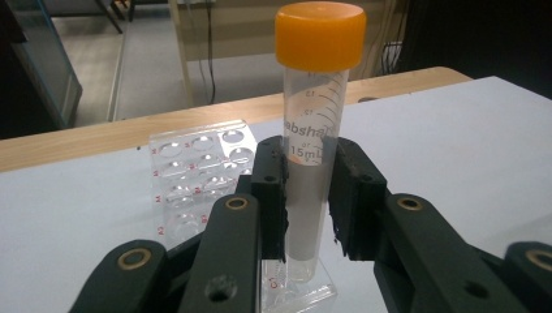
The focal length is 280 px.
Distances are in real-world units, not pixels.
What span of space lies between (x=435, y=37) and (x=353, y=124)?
1.195 meters

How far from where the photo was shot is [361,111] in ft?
1.310

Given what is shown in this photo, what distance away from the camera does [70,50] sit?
246.0 cm

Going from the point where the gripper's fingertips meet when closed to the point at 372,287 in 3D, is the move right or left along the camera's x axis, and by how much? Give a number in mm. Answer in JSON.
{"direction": "right", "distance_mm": 61}

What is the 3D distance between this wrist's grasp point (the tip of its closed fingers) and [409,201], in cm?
5.0

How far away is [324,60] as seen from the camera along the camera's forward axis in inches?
2.36

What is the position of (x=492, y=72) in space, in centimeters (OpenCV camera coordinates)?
(83.3, -32.3, 107.7)

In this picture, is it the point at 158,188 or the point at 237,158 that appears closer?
the point at 158,188

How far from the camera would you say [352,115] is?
390mm

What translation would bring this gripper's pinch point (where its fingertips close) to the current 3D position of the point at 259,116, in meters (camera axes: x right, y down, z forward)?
(-0.034, -0.060, 0.305)

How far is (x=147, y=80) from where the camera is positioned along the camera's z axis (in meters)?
2.039

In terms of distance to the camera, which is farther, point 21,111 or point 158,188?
point 21,111

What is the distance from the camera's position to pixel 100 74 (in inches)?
81.65

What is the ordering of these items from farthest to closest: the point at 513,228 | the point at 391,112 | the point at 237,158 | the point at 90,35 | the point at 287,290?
the point at 90,35 → the point at 391,112 → the point at 513,228 → the point at 237,158 → the point at 287,290

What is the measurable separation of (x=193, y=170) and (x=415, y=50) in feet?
4.857

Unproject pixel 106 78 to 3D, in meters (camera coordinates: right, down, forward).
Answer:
(-1.224, -0.560, 2.025)

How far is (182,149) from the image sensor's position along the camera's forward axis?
211 mm

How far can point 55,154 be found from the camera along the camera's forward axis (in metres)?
0.339

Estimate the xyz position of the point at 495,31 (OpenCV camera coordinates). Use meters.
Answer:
(0.814, -0.462, 1.040)

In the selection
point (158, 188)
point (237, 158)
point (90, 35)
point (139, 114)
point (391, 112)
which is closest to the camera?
point (158, 188)

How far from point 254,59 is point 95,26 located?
198.2 centimetres

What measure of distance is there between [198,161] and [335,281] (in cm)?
13.3

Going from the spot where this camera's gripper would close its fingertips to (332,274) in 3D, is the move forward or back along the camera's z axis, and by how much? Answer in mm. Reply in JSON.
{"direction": "forward", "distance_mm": 100}

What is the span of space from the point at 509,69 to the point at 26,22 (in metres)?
1.904

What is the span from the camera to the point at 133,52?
2454 mm

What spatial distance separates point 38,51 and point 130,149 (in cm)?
134.1

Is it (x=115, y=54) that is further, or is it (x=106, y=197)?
(x=115, y=54)
